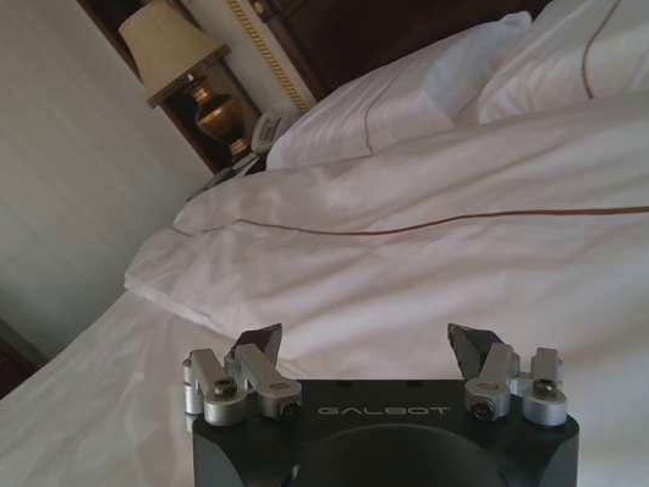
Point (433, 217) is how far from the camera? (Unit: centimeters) 46.0 cm or so.
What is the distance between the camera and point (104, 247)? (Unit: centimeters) That's 307.7 cm.
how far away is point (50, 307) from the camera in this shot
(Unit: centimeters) Approximately 293.9 cm.
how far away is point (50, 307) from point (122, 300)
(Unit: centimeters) About 198.4 cm.
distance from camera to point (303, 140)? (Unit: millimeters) Its depth is about 1416 mm.
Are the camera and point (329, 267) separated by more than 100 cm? Nope.
